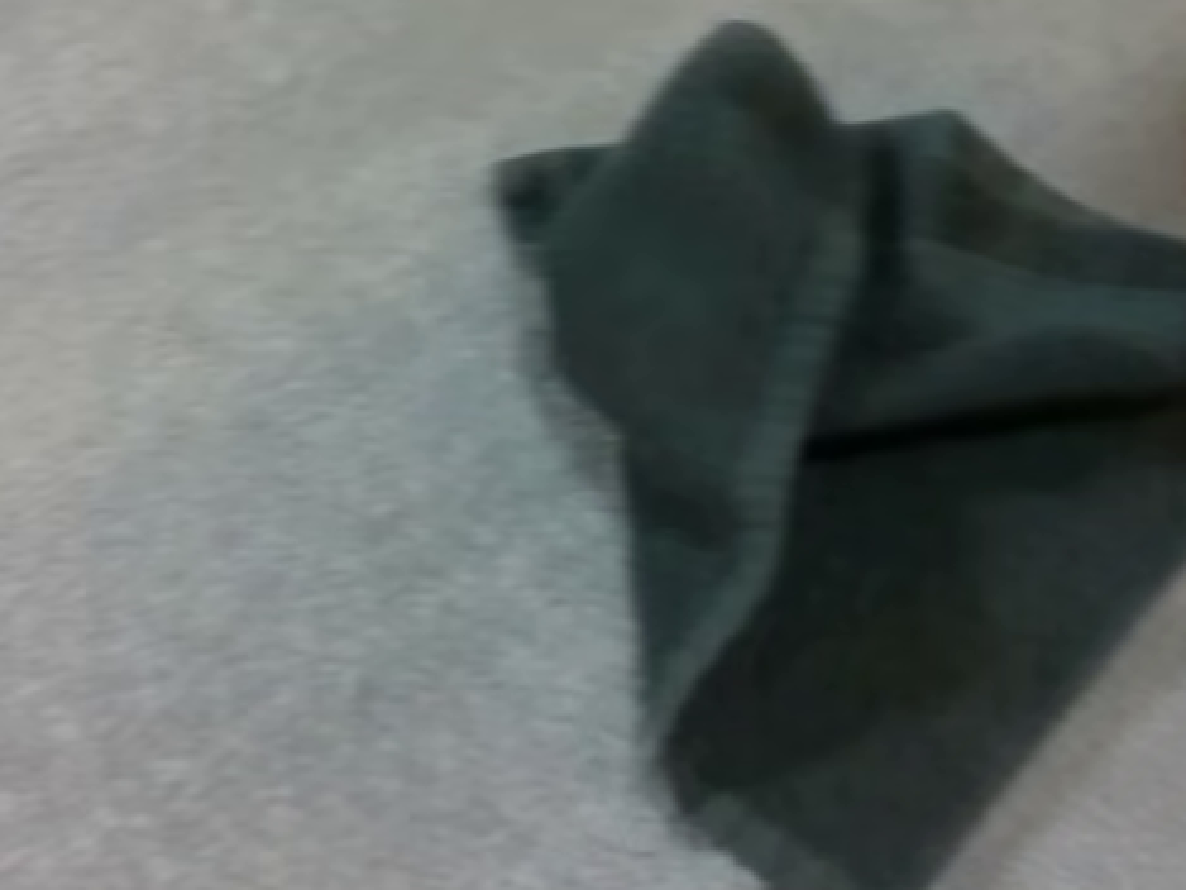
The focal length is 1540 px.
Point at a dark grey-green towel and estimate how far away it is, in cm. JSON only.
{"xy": [931, 410], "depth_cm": 42.4}
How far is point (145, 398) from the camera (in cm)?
41.9
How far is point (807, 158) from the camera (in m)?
0.452
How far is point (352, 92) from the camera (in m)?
0.481
